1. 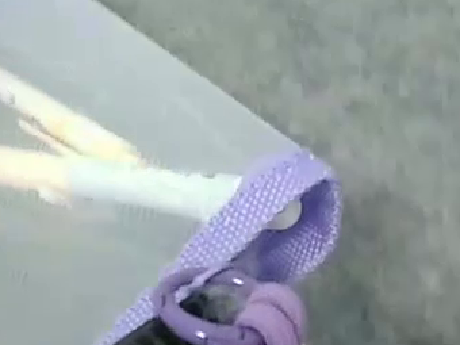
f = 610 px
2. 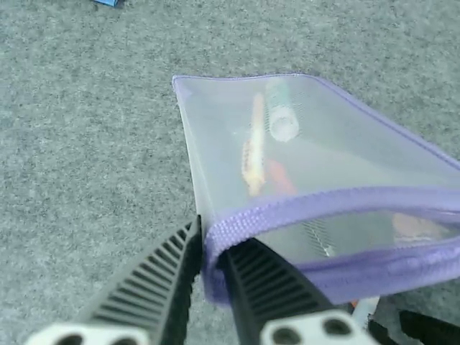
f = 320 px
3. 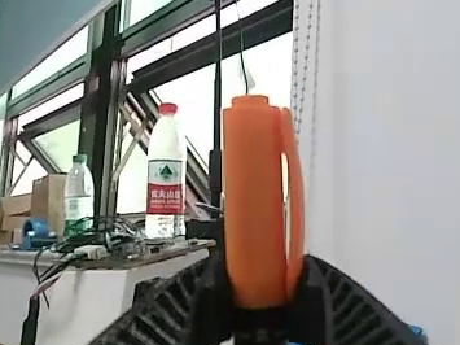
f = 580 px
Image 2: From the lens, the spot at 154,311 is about 0.084 meters away.
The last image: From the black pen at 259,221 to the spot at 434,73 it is 0.475 meters.
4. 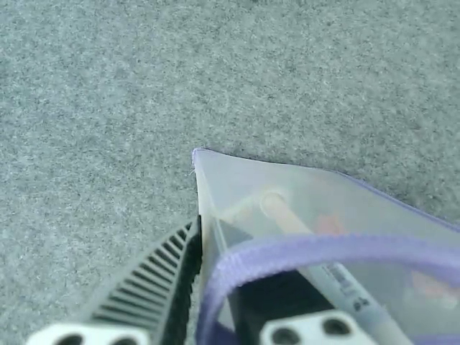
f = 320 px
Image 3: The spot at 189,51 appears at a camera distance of 1.333 meters.
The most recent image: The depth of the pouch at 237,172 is 0.264 meters.
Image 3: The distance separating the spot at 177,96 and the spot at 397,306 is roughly 0.947 meters.
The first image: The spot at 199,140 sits 0.225 meters from the camera.
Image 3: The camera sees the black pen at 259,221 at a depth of 0.119 meters.
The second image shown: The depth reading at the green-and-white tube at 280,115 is 0.255 meters.
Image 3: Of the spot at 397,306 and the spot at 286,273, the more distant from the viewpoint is the spot at 397,306.
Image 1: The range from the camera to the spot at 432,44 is 0.269 meters.
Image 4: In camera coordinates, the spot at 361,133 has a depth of 0.301 meters.
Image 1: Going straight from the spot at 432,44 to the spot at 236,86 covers 0.092 meters.
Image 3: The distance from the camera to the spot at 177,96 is 1.392 meters.
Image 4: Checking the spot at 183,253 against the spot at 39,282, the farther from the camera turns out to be the spot at 39,282.
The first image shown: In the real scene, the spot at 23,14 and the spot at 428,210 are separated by 0.192 meters, point to point.
